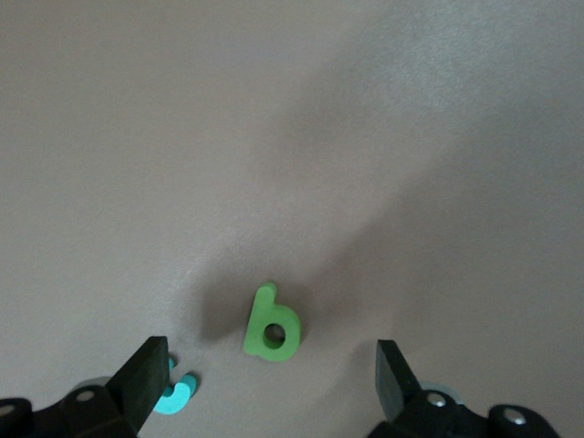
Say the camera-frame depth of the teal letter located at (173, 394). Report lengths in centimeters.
The teal letter located at (173, 394) sits about 16.6cm away.
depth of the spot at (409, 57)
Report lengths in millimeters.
Close to 156mm.
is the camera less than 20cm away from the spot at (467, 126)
Yes.
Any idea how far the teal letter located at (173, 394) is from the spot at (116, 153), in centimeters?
Roughly 11.9cm in a straight line.
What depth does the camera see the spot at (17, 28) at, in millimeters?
That's 174mm.
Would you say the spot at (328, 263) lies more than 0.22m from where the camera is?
No.
